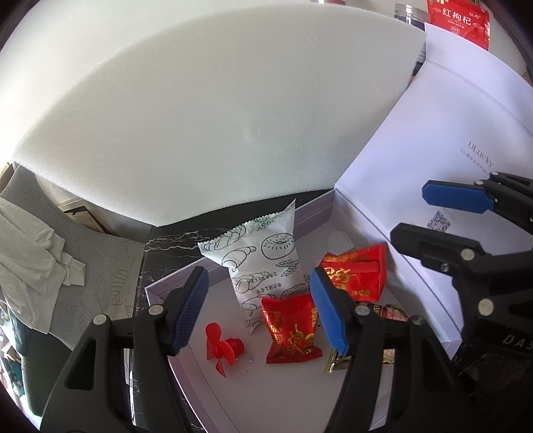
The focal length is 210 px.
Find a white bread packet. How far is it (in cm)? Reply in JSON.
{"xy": [263, 256], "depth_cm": 15.4}
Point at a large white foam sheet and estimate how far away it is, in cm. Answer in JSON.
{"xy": [207, 116], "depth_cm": 13.7}
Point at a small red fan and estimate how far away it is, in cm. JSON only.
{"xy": [221, 348], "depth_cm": 14.5}
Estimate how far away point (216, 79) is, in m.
0.113
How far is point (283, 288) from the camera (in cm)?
16.2
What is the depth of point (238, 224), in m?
0.266
